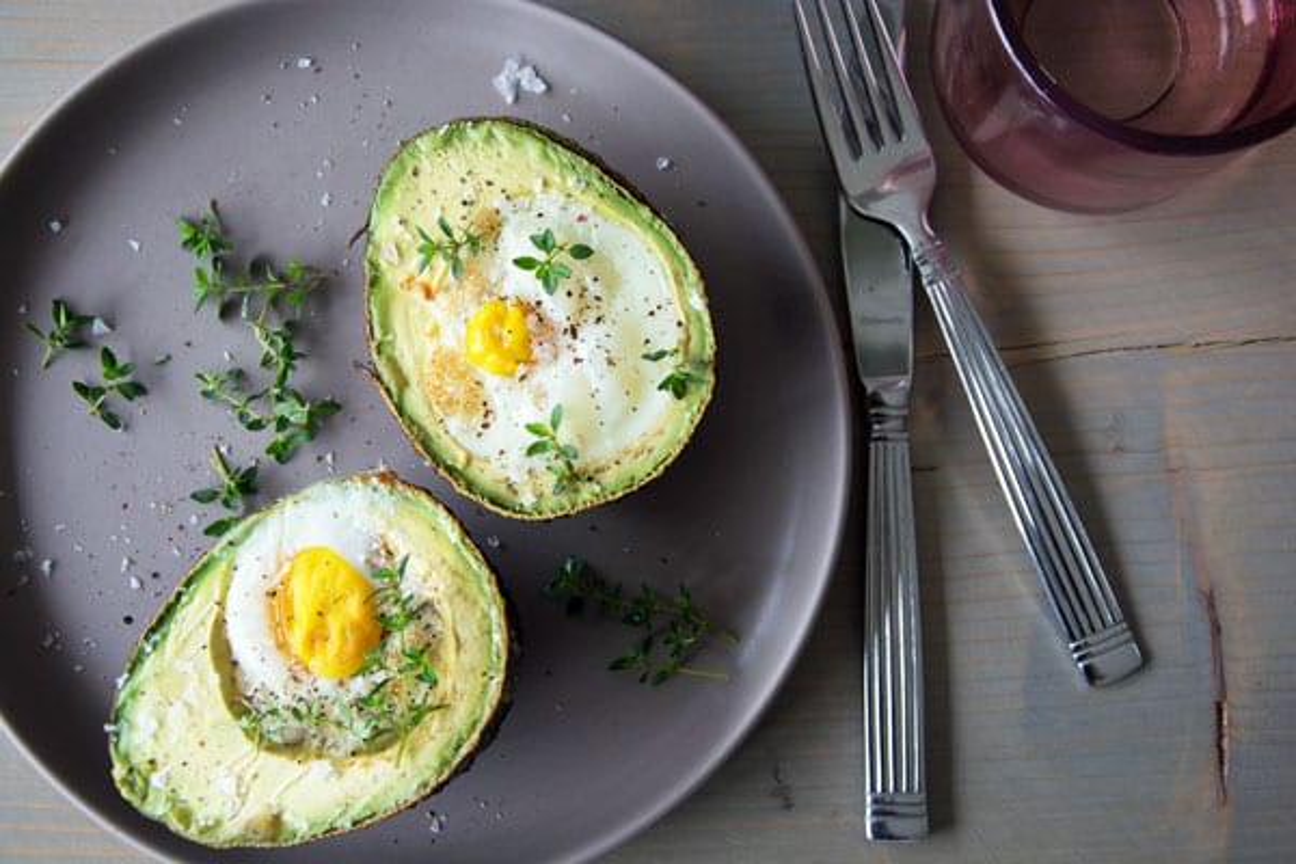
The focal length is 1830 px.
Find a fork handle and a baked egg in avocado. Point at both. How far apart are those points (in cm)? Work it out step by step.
Fork handle: pixel (1031, 484), depth: about 49.3 cm
Baked egg in avocado: pixel (312, 668), depth: about 45.1 cm
Difference across the image: about 19.1 cm
Depth difference = 49.3 - 45.1 = 4.2 cm
Straight-line distance = sqrt(difference across the image^2 + depth difference^2) = sqrt(19.1^2 + 4.2^2) = 19.6 cm
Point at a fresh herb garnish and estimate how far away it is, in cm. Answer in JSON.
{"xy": [266, 327], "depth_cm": 49.4}
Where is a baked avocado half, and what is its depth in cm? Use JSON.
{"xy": [530, 318], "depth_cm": 45.3}
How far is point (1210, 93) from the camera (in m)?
0.497
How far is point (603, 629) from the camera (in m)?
0.489
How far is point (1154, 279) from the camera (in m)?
0.508
